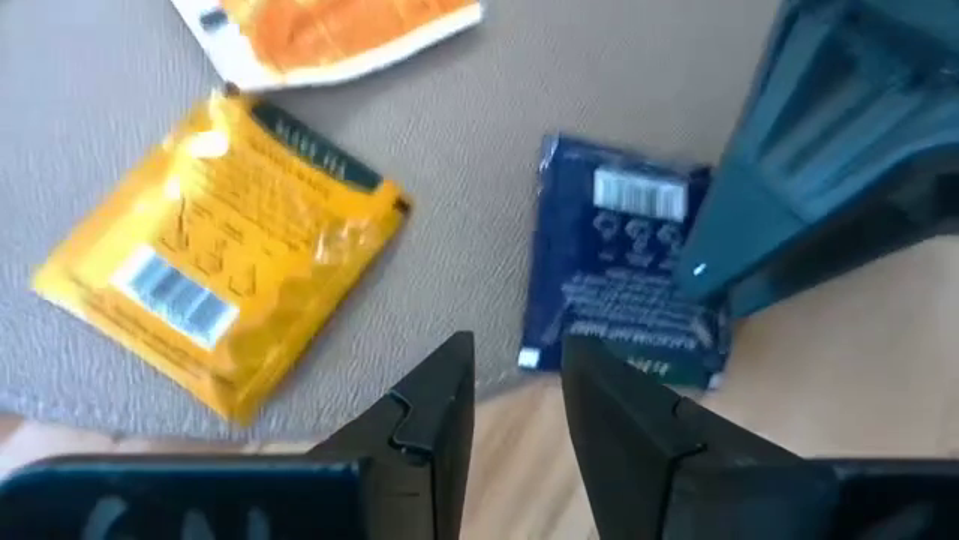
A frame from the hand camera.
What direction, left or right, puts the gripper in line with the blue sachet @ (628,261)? right
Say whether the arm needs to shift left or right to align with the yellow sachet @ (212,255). left
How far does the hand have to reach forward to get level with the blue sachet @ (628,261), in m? 0.048
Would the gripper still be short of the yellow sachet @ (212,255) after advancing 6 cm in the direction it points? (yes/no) no
